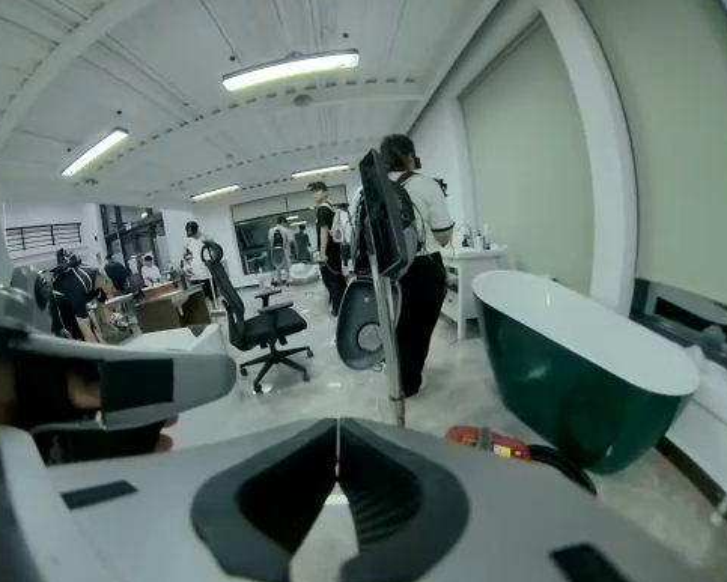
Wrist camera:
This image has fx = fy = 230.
which one closer to camera, the point at x=477, y=382 or the point at x=395, y=131? -> the point at x=477, y=382
Would you say the point at x=301, y=190 sits under 800 cm away from the camera? -> yes
Find the depth of the point at x=256, y=417. [centimeters] -> approximately 122 cm
I want the one farther from the camera, the point at x=193, y=309 or the point at x=240, y=187. -> the point at x=240, y=187
Estimate the camera's range to the point at x=188, y=284. [centimeters] -> approximately 219 cm
